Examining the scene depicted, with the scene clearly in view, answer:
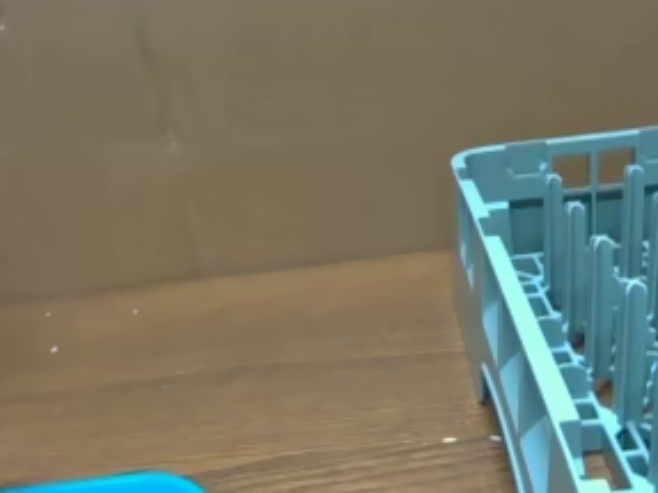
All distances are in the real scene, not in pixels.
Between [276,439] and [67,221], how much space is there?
30.2 centimetres

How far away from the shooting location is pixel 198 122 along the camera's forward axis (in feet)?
1.93

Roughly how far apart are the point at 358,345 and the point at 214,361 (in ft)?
0.33

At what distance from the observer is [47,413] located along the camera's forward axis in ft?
1.58

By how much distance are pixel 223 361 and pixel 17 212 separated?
0.780ft

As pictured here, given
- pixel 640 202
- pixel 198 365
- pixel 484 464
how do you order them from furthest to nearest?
pixel 198 365 → pixel 640 202 → pixel 484 464

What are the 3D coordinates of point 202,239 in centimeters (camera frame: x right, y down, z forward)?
(-10.4, -0.5, 62.6)

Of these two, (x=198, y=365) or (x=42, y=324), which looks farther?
(x=42, y=324)

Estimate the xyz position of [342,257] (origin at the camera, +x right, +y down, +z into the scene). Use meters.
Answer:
(0.012, 0.010, 0.630)

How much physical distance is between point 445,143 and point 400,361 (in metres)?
0.20

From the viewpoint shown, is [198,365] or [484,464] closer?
[484,464]

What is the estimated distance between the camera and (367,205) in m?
0.61

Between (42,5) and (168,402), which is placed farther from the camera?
(42,5)

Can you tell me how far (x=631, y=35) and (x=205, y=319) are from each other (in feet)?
1.27

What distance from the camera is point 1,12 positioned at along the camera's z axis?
56.1 cm

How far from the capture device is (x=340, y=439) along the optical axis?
1.352 ft

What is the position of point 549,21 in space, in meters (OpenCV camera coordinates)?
(0.164, -0.166, 0.553)

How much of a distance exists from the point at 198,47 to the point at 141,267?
190 mm

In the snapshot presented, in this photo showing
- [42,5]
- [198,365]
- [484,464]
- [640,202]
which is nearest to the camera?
[484,464]

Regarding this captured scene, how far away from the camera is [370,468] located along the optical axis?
15.15 inches

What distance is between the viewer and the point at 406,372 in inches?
18.29

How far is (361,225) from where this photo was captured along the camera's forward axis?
61.9cm

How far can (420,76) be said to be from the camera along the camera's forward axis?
571mm
